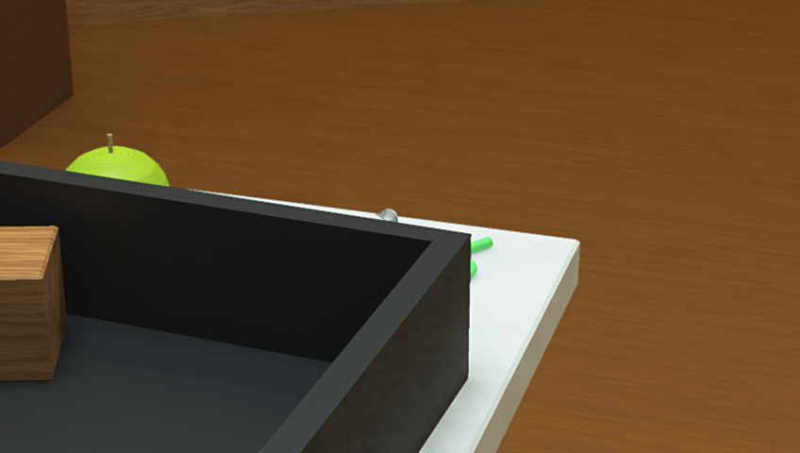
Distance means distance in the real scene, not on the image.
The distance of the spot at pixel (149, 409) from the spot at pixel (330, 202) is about 2.46 meters.
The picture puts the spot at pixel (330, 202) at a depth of 3.24 meters.
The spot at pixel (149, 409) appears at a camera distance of 0.78 meters.
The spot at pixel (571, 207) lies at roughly 3.22 meters from the camera.
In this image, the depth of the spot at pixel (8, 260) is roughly 0.79 meters.
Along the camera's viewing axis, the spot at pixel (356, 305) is 0.80 meters out.
